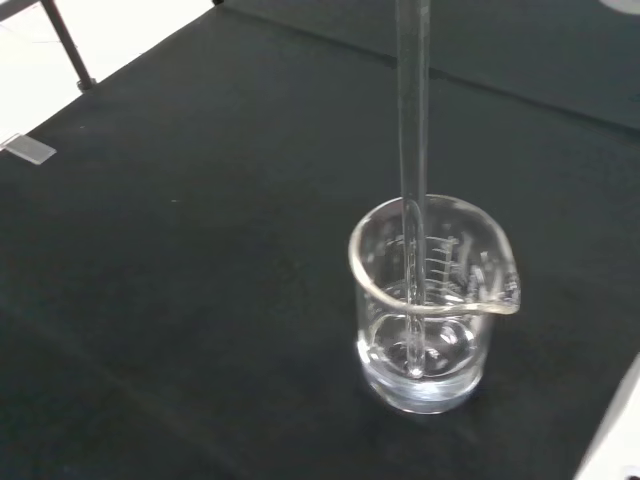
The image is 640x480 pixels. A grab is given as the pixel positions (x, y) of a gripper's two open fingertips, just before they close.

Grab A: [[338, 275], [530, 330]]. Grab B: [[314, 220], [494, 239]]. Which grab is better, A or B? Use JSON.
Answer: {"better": "A", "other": "slips"}

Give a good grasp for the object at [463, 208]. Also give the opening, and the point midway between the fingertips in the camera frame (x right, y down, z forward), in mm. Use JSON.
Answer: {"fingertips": [[332, 279], [531, 300]], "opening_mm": 90, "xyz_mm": [49, 23, 281]}

